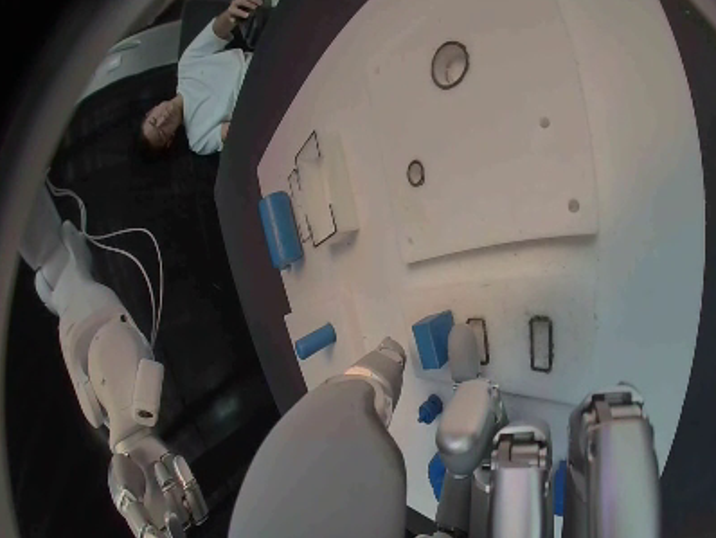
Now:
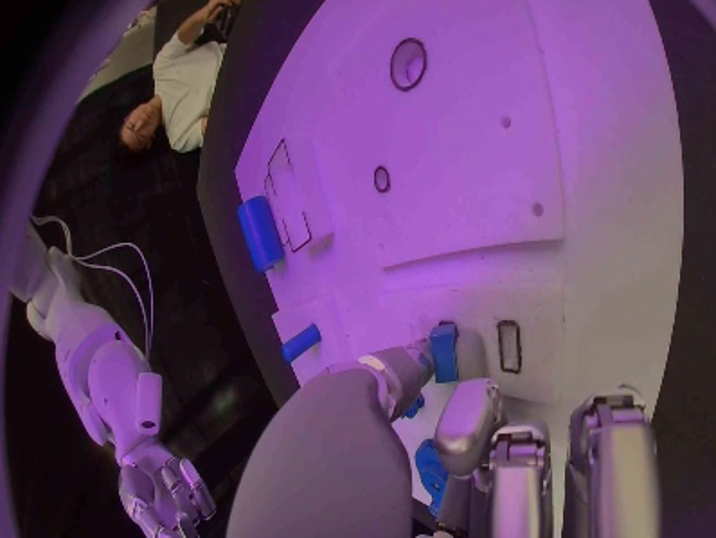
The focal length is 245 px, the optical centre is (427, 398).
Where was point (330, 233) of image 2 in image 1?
[355, 228]
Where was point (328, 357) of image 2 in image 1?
[341, 358]
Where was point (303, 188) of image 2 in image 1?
[331, 180]
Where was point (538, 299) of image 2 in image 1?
[571, 295]
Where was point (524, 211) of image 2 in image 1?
[559, 207]
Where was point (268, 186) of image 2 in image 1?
[293, 181]
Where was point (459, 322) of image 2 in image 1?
[489, 319]
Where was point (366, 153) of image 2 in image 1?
[401, 147]
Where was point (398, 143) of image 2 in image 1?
[435, 138]
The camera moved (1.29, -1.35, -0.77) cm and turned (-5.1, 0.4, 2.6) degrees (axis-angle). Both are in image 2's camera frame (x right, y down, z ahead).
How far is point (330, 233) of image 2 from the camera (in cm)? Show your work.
Same point in image 1: (355, 228)
Lens distortion: too large to triangulate
Estimated depth ≈ 15.8 cm
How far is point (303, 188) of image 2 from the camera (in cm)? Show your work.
Same point in image 1: (331, 180)
Lens distortion: too large to triangulate
Estimated depth ≈ 13.6 cm
